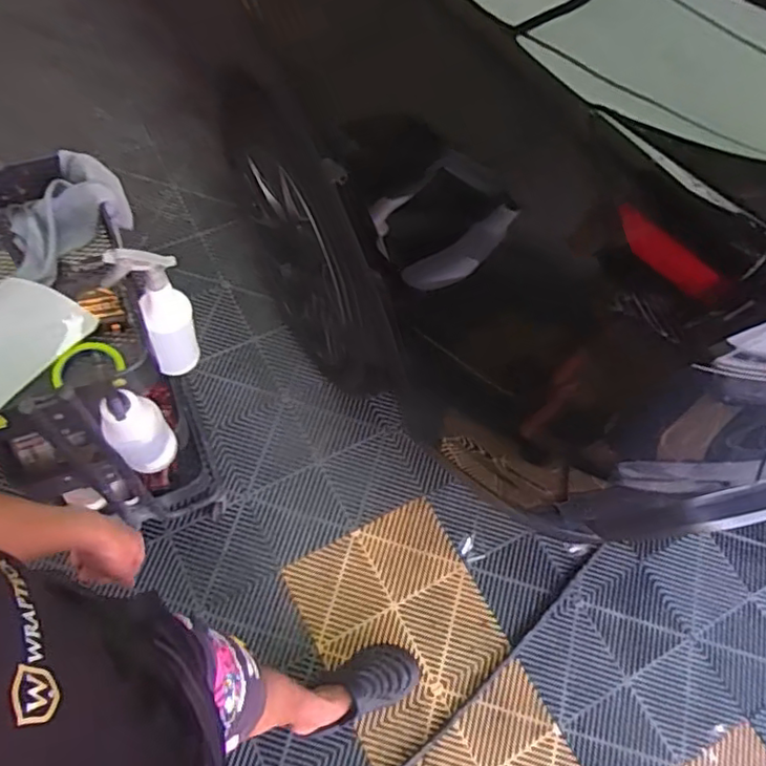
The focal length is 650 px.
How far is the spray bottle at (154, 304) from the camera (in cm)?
108.7
